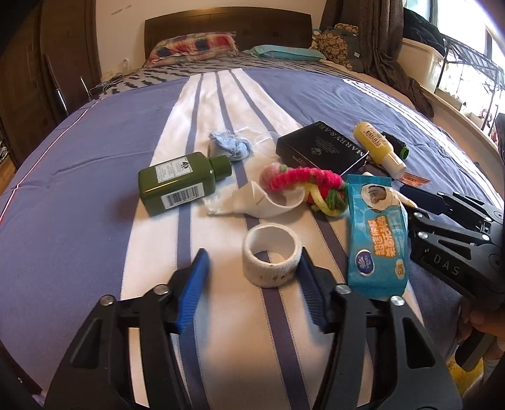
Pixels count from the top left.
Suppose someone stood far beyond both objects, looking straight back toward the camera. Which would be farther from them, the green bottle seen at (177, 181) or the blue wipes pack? The blue wipes pack.
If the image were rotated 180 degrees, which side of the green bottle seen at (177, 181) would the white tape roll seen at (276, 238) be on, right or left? Left.
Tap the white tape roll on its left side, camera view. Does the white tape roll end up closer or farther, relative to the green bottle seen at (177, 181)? Farther.
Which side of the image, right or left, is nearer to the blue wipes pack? Right.
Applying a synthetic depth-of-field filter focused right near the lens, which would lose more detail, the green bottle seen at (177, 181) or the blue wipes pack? The green bottle.
